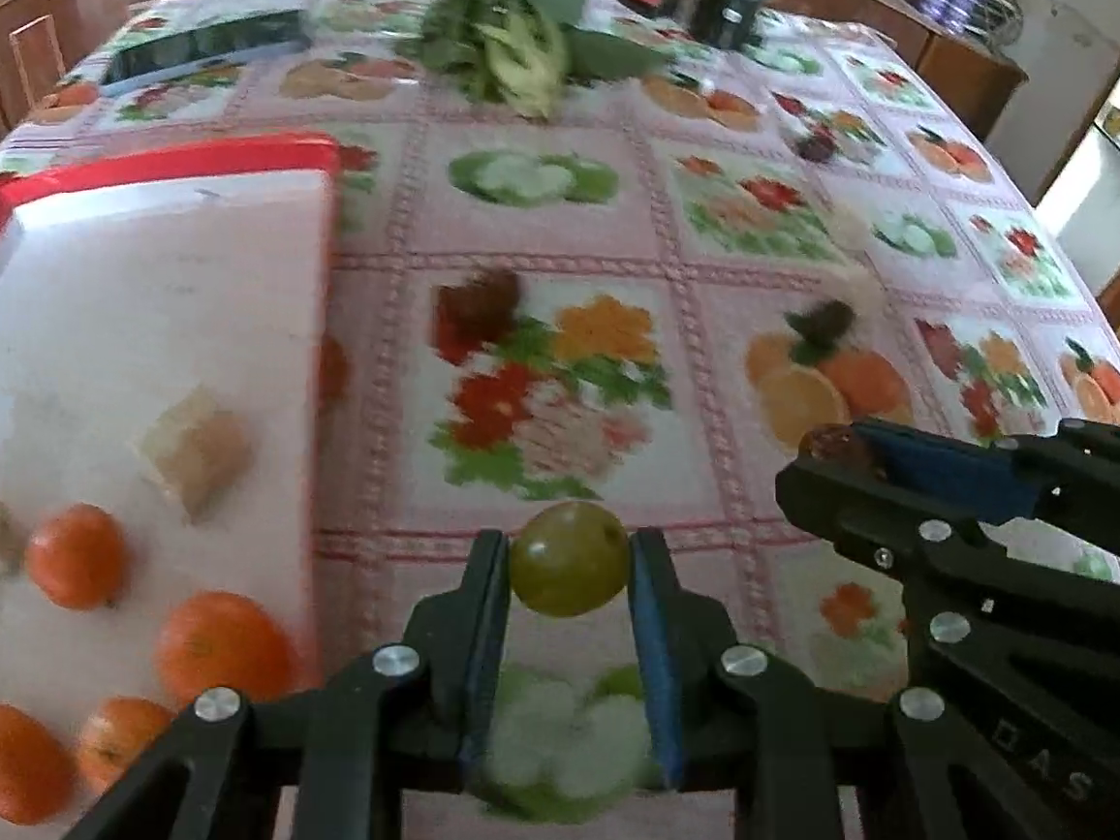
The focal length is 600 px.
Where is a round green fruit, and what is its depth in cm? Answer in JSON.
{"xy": [572, 557], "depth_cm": 10.9}
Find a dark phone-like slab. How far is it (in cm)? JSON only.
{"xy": [206, 51], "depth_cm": 32.0}
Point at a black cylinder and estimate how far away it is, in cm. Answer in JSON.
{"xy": [730, 8], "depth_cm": 42.3}
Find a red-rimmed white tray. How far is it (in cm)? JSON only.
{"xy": [90, 182], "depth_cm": 21.3}
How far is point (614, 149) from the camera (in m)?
0.313
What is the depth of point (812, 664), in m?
0.169
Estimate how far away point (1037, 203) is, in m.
1.028
